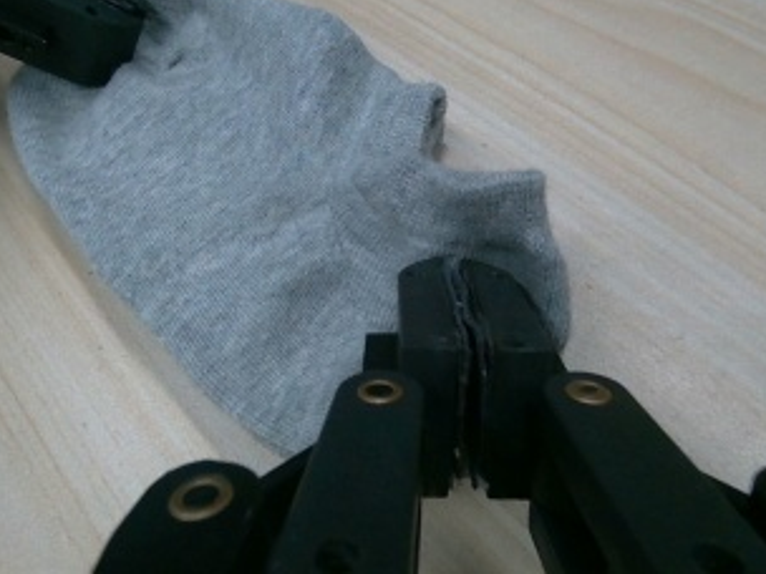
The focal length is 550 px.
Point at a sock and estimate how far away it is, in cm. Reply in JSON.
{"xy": [248, 207], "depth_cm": 12.2}
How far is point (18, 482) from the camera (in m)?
0.116
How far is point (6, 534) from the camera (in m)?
0.112
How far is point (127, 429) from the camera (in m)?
0.118
